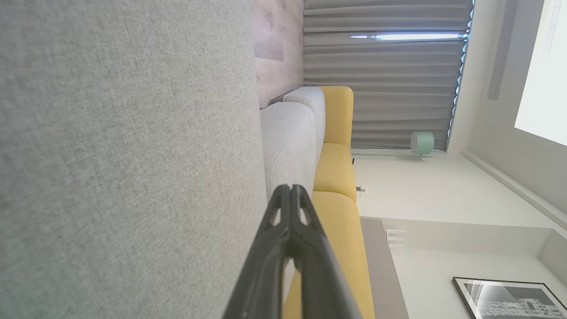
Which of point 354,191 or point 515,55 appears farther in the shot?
point 515,55

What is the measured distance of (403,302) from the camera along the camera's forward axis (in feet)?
3.988

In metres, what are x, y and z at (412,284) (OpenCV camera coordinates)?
(0.868, 0.842, 1.633)

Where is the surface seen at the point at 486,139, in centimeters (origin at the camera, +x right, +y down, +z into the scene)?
(243.7, -24.7, 295.9)

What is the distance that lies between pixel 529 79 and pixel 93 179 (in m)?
3.332

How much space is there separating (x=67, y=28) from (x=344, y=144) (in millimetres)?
2773

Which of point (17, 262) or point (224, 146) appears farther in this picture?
point (224, 146)

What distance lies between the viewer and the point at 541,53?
2202mm

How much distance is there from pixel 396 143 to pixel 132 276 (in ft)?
12.472

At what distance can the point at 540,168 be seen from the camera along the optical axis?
6.993 feet

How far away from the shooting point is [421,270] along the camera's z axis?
68.78 inches

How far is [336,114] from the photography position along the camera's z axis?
2.736 meters

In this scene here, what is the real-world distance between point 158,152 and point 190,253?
86mm

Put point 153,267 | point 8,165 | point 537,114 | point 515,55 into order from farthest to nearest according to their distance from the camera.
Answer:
point 515,55, point 537,114, point 153,267, point 8,165

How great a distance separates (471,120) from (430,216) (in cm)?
205.1

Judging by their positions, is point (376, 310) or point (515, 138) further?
point (515, 138)

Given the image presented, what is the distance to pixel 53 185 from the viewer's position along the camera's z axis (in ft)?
0.341

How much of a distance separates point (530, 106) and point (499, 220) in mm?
1321

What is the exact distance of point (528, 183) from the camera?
2.245 meters

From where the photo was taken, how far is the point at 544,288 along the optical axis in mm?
1504

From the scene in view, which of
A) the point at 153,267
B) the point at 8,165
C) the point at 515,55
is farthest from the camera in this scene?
the point at 515,55

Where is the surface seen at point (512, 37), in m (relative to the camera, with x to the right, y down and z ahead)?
(2.439, -1.308, 2.603)

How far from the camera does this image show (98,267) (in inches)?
4.83
